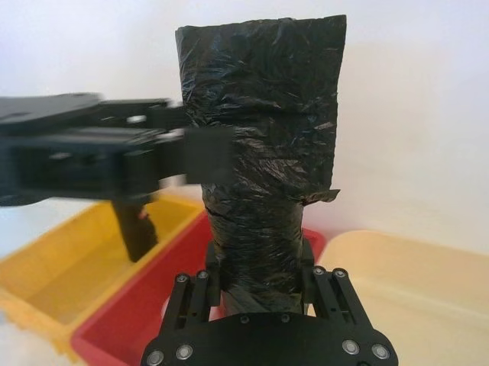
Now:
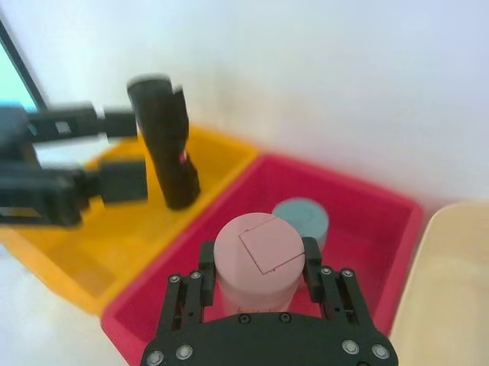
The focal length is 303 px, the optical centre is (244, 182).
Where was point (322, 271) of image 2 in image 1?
on the gripper
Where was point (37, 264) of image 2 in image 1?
[13, 306]
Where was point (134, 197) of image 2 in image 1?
moved
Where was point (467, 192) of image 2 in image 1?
[355, 223]
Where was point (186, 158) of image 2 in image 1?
[145, 214]
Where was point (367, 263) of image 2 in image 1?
hidden
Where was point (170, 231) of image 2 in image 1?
[130, 269]
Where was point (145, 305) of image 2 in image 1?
[108, 330]
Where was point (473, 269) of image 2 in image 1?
[372, 283]
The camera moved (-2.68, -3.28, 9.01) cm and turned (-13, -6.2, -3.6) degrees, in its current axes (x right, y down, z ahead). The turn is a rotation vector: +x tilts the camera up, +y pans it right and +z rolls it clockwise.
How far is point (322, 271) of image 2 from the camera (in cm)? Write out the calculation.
Same point in image 1: it moves with the camera, so can't triangulate
Estimated depth ≈ 14.9 cm
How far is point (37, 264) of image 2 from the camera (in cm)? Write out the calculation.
Same point in image 1: (13, 306)
Lens distortion: small
With the camera's turn undone = (13, 306) rotated by (13, 6.2, 3.6) degrees = (68, 214)
Parallax in y = 214 - 264 = -50 px
Pixels from centre = 214 - 182 = 32 px
Depth = (focal length * move down - pixels from centre * move ahead) / parallax = (303 * (-3.28) - 32 * 9.01) / (-50) = (-993.84 - 288.32) / (-50) = -1282.16 / (-50) = 25.6 cm
